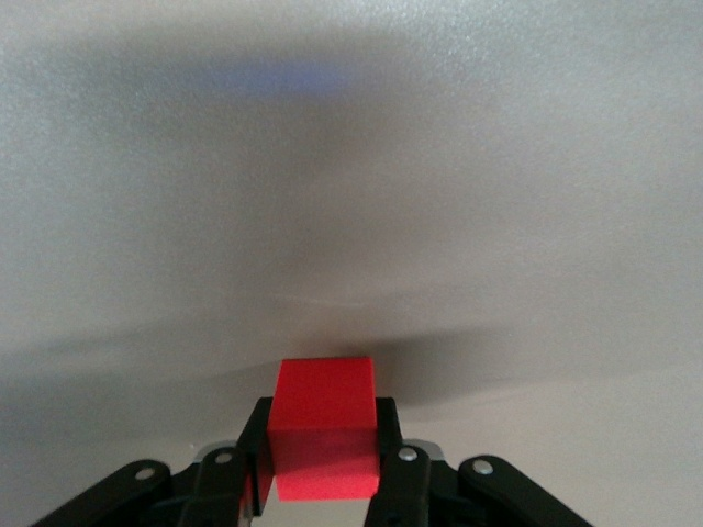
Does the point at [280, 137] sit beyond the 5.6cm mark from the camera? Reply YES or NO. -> YES.
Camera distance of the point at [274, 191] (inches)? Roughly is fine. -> 5in from the camera.
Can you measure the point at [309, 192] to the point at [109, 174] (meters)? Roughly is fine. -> Approximately 0.06m.
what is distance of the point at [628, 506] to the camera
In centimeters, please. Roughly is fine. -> Looks like 20cm.
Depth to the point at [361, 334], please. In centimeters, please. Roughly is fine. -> Its depth is about 16cm.
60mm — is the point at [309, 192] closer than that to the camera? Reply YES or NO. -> NO.
